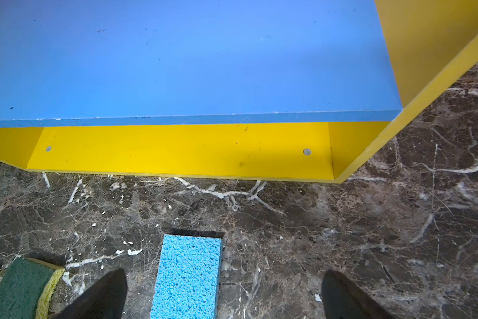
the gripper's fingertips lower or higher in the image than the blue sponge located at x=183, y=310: Higher
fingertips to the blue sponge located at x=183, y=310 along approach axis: 76 millimetres
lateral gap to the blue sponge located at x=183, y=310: Left: 42 millimetres
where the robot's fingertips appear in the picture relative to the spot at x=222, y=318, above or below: Above
